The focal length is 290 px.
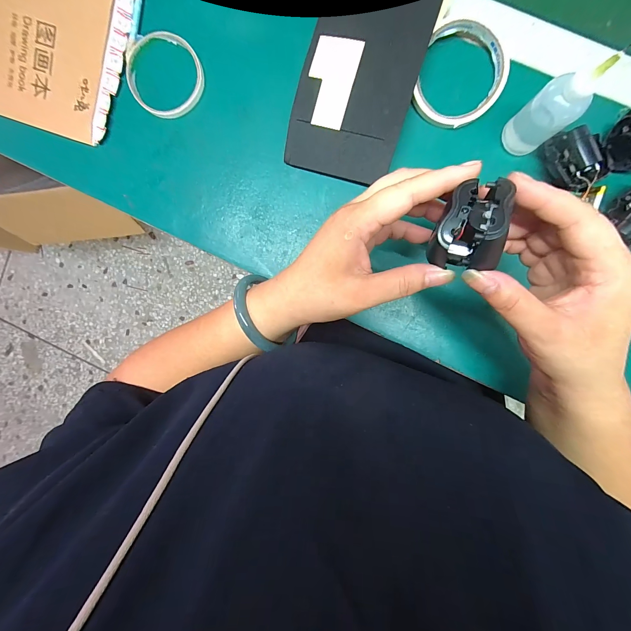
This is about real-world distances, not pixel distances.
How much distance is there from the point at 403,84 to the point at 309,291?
0.226 m

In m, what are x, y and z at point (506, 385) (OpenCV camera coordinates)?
(0.205, 0.075, 0.309)

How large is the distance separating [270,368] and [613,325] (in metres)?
0.203

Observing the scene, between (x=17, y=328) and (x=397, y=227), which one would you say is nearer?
(x=397, y=227)

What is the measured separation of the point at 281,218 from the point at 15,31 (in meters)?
0.341

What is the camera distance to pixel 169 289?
3.611 ft

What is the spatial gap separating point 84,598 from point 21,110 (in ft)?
1.540

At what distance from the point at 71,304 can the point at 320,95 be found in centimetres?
129.5

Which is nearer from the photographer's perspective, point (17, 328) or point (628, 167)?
point (628, 167)

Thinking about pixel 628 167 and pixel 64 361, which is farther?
pixel 64 361

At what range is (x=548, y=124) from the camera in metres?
0.243

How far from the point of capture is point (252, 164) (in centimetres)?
31.9

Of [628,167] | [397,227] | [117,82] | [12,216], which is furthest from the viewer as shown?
[12,216]

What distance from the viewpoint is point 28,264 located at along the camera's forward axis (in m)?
1.128

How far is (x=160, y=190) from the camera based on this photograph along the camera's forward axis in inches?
13.03

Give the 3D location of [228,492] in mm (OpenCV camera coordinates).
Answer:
(-39, 79, 128)

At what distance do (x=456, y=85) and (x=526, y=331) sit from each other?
0.266m

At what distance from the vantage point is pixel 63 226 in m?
1.007

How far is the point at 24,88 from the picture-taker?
0.318 meters

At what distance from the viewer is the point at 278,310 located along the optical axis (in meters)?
0.212

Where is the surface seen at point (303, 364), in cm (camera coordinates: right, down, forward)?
(-0.7, 3.1, 18.1)

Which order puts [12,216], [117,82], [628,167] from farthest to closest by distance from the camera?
[12,216]
[117,82]
[628,167]

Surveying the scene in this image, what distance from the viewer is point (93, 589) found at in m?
0.101
